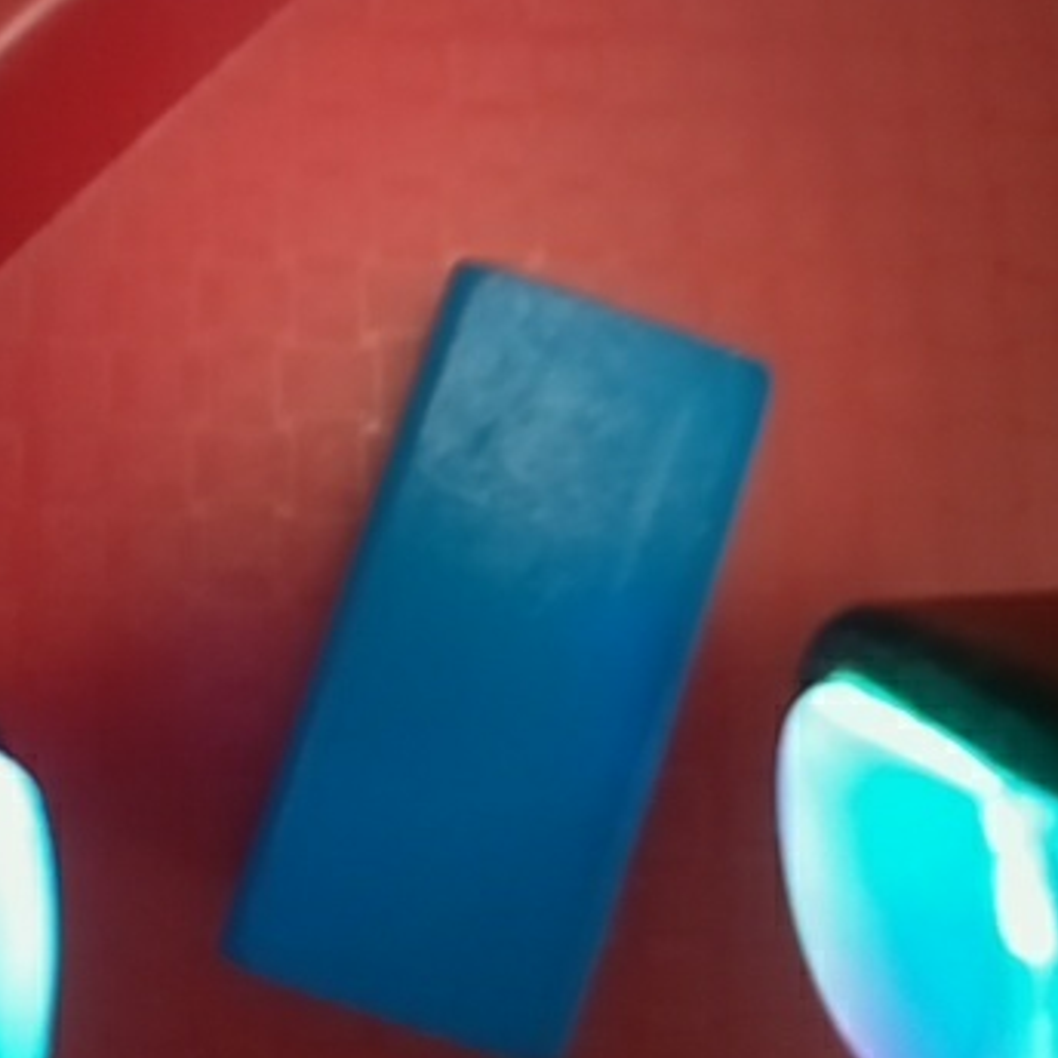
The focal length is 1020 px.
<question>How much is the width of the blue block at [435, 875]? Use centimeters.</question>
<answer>2.9 centimeters.</answer>
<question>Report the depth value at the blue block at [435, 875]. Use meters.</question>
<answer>0.083 meters.</answer>
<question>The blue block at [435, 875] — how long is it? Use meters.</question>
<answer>0.061 meters.</answer>
